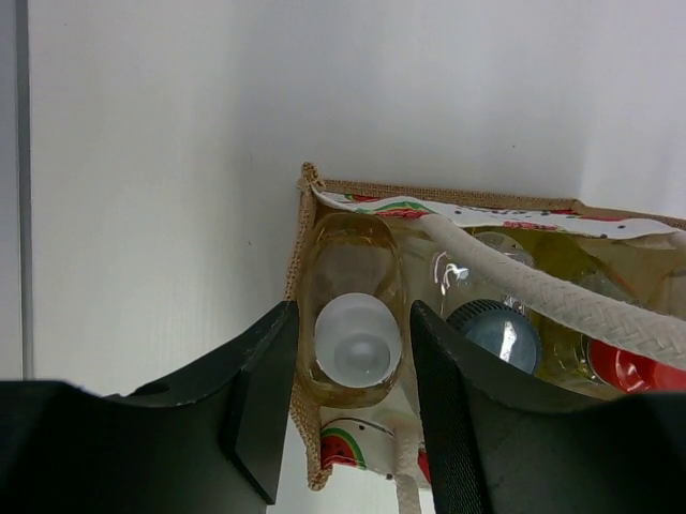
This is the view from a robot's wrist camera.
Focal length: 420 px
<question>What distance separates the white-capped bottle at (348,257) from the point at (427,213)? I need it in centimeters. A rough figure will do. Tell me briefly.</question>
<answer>Just about 4 cm.</answer>
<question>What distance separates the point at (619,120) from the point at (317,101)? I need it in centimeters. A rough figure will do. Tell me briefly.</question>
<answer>Just about 23 cm.</answer>
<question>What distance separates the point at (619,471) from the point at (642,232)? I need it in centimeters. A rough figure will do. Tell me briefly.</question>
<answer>Just about 17 cm.</answer>
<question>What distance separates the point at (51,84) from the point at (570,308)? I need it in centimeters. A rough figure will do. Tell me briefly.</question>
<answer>Just about 36 cm.</answer>
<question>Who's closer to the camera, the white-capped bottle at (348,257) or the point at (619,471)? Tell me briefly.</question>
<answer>The point at (619,471), it seems.</answer>
